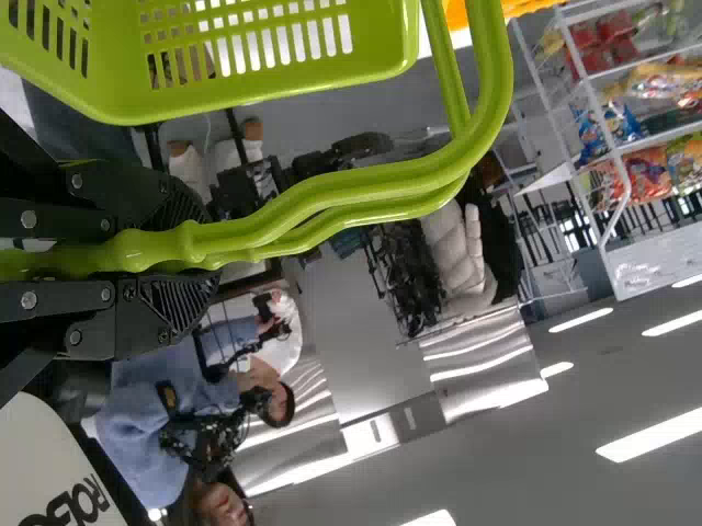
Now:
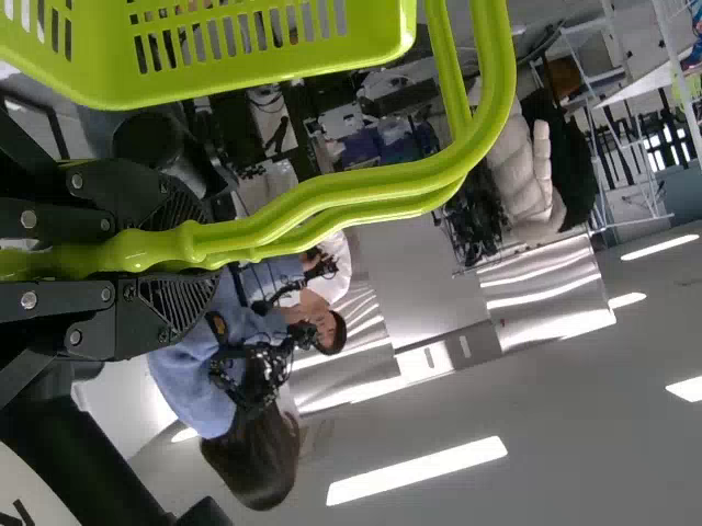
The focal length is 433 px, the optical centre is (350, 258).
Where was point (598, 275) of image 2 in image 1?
[530, 346]
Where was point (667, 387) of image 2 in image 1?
[597, 450]
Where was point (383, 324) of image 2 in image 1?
[330, 399]
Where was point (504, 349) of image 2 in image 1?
[447, 419]
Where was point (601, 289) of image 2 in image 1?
[533, 360]
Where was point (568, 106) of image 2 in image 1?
[494, 193]
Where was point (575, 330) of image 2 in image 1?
[512, 399]
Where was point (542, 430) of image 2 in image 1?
[488, 500]
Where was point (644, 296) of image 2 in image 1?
[572, 365]
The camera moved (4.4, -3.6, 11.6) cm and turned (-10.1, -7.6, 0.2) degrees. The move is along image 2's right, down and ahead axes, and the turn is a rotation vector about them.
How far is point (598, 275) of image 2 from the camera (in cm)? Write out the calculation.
In image 1: (530, 346)
Lens distortion: small
With the camera's turn undone = (530, 346) rotated by (10.1, 7.6, -0.2) degrees = (597, 271)
Shift in y = 271 − 275 = -4 px, too small to triangulate
Estimated depth ≈ 363.9 cm
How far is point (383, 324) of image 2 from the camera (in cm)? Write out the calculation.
In image 1: (330, 399)
Lens distortion: small
With the camera's turn undone = (330, 399) rotated by (10.1, 7.6, -0.2) degrees = (388, 319)
Shift in x = 388 − 383 = 5 px, too small to triangulate
Estimated depth ≈ 391.3 cm
